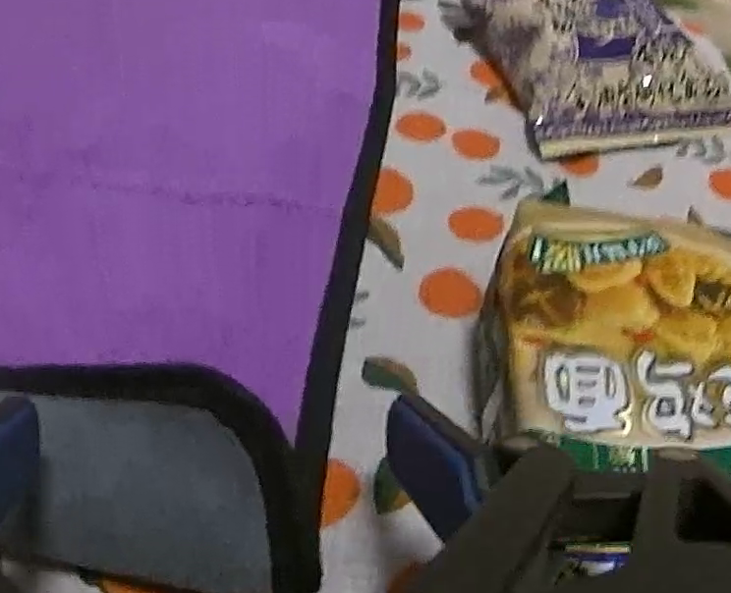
Input: Quick one: pixel [275, 79] nearer the lens than pixel [581, 512]? Reply YES or NO.
Output: NO.
Input: Depth to pixel [188, 160], please.
Output: About 0.268m.
Input: In this picture, how far from the camera is pixel [285, 361]?
Output: About 0.212m.
